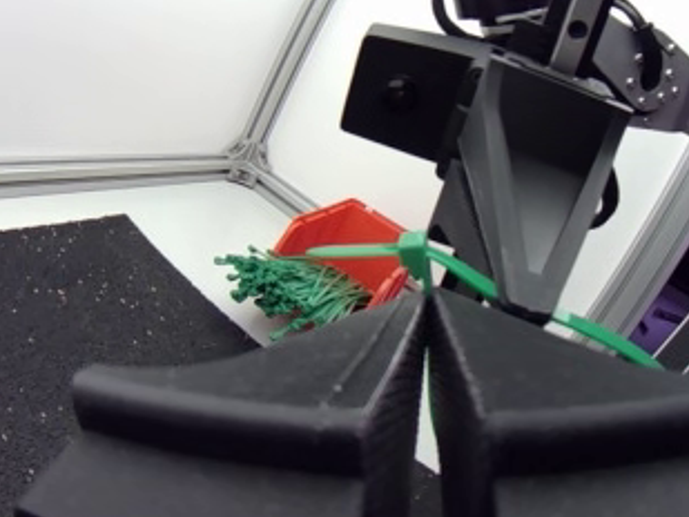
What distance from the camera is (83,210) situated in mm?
635

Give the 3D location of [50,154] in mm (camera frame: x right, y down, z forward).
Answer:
(-426, -124, 627)

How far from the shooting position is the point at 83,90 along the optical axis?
0.616m

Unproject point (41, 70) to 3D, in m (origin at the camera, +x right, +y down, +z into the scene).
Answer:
(-0.405, -0.217, 0.540)

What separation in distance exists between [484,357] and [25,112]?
0.691m

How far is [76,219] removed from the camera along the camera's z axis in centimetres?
61.1

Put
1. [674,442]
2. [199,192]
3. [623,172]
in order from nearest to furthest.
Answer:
[674,442], [623,172], [199,192]

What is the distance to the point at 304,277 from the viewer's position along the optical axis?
1.949 ft

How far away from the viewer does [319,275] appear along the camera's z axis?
0.635 meters

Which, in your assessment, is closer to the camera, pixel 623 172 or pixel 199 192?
pixel 623 172

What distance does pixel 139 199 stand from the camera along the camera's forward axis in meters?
0.737

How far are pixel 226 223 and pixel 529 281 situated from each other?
74.3cm

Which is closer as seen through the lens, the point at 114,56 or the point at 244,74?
the point at 114,56

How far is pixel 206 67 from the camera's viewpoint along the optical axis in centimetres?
78.4

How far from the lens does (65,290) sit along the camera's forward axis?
1.579 ft

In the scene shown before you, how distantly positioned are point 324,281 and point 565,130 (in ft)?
1.640

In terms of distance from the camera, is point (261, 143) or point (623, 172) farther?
point (261, 143)

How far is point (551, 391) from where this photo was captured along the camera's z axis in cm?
4.8

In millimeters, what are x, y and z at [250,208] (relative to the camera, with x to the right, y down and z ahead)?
(-169, -86, 898)

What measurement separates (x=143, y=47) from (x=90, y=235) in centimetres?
28.6

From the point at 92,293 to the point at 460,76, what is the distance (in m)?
0.466

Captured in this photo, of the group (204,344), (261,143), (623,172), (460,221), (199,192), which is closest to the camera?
(460,221)

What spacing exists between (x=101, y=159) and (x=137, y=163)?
63 mm
